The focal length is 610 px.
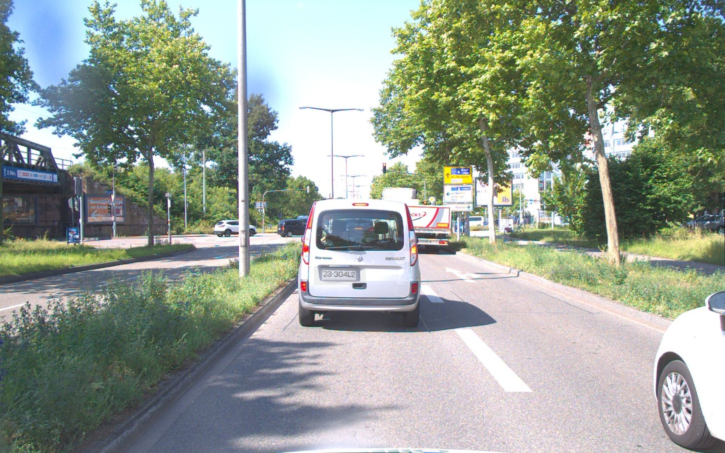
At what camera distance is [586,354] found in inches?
282

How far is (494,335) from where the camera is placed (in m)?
8.35

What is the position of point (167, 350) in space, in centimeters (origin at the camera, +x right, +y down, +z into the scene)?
(-183, 111, 558)

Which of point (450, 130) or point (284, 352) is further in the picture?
point (450, 130)

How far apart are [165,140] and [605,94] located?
27232 millimetres

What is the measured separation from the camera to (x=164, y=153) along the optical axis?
3444cm

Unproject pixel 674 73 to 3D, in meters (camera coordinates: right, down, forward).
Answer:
(6.48, -3.01, 12.90)

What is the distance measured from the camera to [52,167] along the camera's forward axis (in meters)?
60.7

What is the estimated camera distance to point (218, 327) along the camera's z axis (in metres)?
7.21

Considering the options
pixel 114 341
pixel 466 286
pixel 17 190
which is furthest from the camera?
pixel 17 190

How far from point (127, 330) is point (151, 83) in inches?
1091

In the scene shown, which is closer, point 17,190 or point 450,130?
point 450,130

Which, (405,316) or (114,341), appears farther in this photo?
(405,316)

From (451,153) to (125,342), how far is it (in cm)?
4177

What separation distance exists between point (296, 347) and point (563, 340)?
3.55 m

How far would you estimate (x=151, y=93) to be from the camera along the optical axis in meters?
28.2

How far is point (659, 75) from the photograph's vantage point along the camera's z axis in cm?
1326

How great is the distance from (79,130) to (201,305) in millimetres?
29488

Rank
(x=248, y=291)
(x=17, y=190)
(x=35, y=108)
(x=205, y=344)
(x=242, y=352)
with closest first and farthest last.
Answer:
(x=205, y=344), (x=242, y=352), (x=248, y=291), (x=35, y=108), (x=17, y=190)

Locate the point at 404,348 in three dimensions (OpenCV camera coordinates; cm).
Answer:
(44, 146, 746)

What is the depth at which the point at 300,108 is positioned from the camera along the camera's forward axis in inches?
1959

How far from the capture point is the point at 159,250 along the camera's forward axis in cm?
3153

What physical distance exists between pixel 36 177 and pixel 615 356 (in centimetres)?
6002
